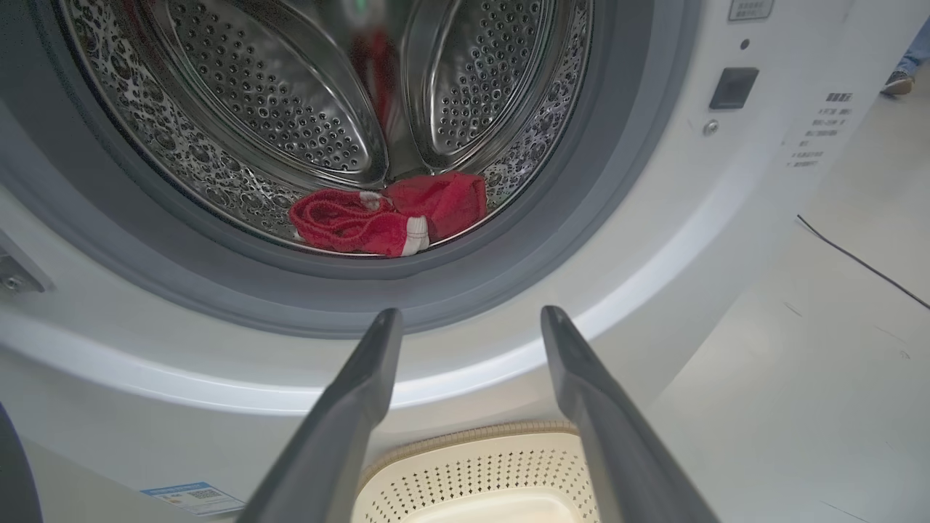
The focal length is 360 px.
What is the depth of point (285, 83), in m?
0.424
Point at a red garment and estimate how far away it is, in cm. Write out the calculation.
Location: (427, 208)
Opposite edges: (298, 231), (486, 205)
Apparent span = √((486 - 298)² + (231 - 205)²) = 190 px
True span ≈ 14.5 cm
Distance from the camera = focal length · true span / apparent span = 360 · 14.5 / 190 = 27.5 cm
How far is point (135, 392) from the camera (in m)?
0.220
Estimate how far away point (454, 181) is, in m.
0.283
